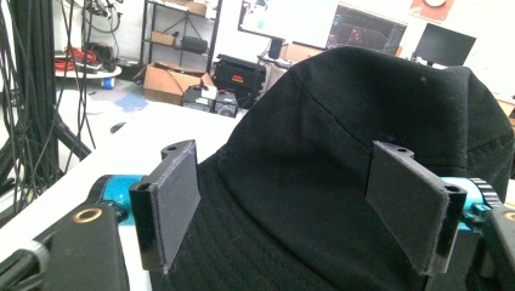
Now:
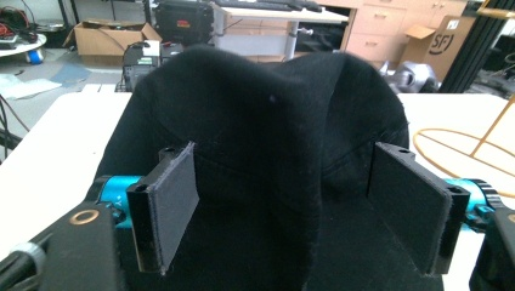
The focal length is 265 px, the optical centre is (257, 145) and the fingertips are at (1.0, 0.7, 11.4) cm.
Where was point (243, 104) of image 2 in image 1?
[388, 86]
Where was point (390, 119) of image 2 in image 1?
[500, 133]
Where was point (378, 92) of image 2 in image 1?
[489, 108]
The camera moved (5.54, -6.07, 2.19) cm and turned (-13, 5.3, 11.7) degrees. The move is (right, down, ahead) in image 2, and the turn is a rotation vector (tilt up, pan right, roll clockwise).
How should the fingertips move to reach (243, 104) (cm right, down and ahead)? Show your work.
Same point in image 1: (388, 86)
Lens distortion: small
Corrected for the turn = (388, 86) rotated by (13, -5.3, -11.7) degrees = (348, -3)
Shift in y = -3 − 104 = -107 px
Pixels from centre = -3 − 145 = -148 px
Depth = (focal length × move down − pixels from centre × move ahead) ÷ shift = (265 × (-6.07) − (-148) × 2.19) ÷ (-107) = (-1608.55 − (-324.12)) ÷ (-107) = -1284.43 ÷ (-107) = 12.0 cm
Right of the camera = (x − centre x) × depth ÷ focal length = (243 − 257) × 12.0 ÷ 265 = -0.6 cm
Down from the camera = (y − centre y) × depth ÷ focal length = (104 − 145) × 12.0 ÷ 265 = -1.9 cm
Offset = (right, down, depth) − fingertips = (-0.6, -1.9, 12.0) − (1.0, 0.7, 11.4) = (-1.6, -2.6, 0.6) cm
Between the fingers? no
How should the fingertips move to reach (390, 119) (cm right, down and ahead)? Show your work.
Same point in image 1: (500, 133)
Lens distortion: small
Corrected for the turn = (500, 133) rotated by (13, -5.3, -11.7) degrees = (457, 28)
Shift in y = 28 − 119 = -91 px
Pixels from centre = 28 − 145 = -117 px
Depth = (focal length × move down − pixels from centre × move ahead) ÷ shift = (265 × (-6.07) − (-117) × 2.19) ÷ (-91) = (-1608.55 − (-256.23)) ÷ (-91) = -1352.32 ÷ (-91) = 14.9 cm
Right of the camera = (x − centre x) × depth ÷ focal length = (390 − 257) × 14.9 ÷ 265 = 7.5 cm
Down from the camera = (y − centre y) × depth ÷ focal length = (119 − 145) × 14.9 ÷ 265 = -1.5 cm
Offset = (right, down, depth) − fingertips = (7.5, -1.5, 14.9) − (1.0, 0.7, 11.4) = (6.5, -2.2, 3.5) cm
Between the fingers? no
